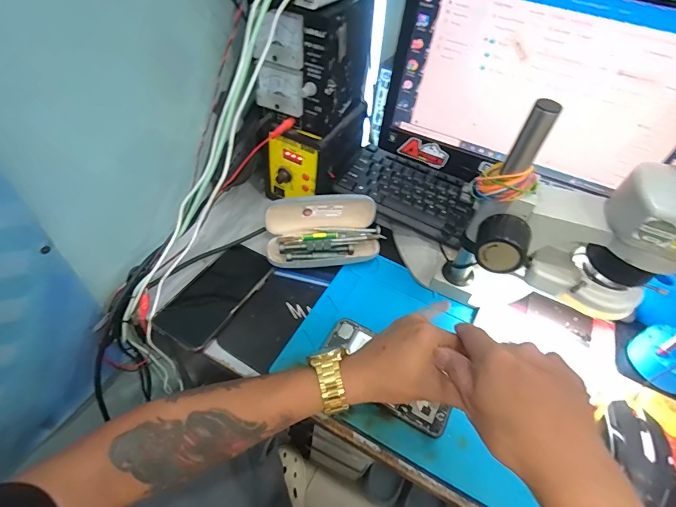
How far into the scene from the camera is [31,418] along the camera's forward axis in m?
0.435

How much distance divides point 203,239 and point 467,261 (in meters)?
0.368

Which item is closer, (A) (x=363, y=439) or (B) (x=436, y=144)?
(A) (x=363, y=439)

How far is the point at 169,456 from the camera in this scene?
1.040 ft

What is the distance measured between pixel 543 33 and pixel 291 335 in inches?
17.38

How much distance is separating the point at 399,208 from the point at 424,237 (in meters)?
0.057

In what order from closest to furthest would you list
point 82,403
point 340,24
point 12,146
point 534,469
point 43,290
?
point 534,469, point 12,146, point 43,290, point 340,24, point 82,403

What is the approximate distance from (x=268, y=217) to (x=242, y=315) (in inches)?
5.52

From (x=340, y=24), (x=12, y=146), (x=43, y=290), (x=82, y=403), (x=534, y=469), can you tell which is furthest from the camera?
(x=82, y=403)

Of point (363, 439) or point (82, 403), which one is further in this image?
point (82, 403)

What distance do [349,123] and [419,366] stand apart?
14.61 inches

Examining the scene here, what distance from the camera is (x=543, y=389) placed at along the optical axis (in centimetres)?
24.6

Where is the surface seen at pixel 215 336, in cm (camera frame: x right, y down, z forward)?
(-14.6, 9.9, 44.6)

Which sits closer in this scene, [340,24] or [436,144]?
[340,24]

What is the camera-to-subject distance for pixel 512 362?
0.877 ft

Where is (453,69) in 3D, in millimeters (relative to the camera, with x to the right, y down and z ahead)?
(142, -227, 459)

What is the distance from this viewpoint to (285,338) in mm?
456

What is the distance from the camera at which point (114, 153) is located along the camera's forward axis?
0.406 metres

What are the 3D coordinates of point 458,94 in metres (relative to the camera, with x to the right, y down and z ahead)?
(0.153, -0.203, 0.475)

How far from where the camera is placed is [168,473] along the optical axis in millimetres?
325

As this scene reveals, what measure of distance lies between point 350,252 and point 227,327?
0.641ft

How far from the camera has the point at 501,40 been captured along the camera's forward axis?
1.383 feet

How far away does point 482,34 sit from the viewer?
0.425m
